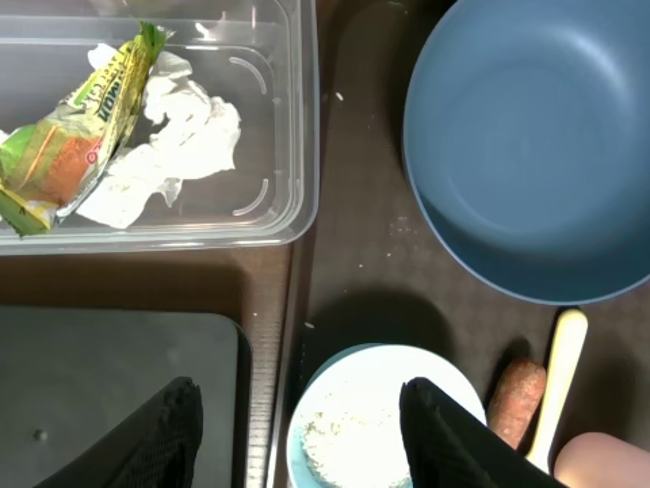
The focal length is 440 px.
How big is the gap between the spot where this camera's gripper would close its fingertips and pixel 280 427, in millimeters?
222

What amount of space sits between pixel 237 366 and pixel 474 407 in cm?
15.0

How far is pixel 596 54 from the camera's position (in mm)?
304

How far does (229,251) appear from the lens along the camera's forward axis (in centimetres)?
28.8

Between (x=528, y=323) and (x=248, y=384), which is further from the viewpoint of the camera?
(x=528, y=323)

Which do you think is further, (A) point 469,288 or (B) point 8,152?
(A) point 469,288

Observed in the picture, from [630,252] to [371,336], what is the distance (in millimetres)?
174

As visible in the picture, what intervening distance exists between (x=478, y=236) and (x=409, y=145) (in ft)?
0.289

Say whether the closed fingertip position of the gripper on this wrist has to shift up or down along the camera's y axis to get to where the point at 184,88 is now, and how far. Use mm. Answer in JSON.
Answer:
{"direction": "up", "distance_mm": 120}

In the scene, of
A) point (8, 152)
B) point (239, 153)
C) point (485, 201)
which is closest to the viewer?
point (8, 152)

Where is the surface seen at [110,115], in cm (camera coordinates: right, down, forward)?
(-11.4, -6.8, 22.6)

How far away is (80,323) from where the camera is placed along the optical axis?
27.4cm

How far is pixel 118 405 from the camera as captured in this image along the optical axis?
280mm

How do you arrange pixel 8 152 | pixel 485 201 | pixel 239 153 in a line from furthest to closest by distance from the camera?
1. pixel 485 201
2. pixel 239 153
3. pixel 8 152

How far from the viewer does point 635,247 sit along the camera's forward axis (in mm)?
292

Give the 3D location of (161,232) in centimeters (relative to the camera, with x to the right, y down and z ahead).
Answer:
(-10.5, -0.7, 27.7)

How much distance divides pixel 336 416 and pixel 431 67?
22.9cm

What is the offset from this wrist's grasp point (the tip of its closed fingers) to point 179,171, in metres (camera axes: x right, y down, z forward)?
(-0.077, -0.076, 0.154)

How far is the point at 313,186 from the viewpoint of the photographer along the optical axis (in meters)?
0.191

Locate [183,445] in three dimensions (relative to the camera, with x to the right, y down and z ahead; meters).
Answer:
(-0.028, 0.040, 0.086)

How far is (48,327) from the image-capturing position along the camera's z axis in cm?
27.1

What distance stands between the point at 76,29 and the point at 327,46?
0.522 feet

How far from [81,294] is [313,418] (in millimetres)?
170

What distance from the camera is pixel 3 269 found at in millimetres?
266

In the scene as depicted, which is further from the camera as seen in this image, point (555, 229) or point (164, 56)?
point (555, 229)

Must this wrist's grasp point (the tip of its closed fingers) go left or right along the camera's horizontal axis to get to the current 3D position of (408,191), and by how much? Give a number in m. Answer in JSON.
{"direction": "right", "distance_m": 0.063}

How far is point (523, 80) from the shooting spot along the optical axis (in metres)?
0.311
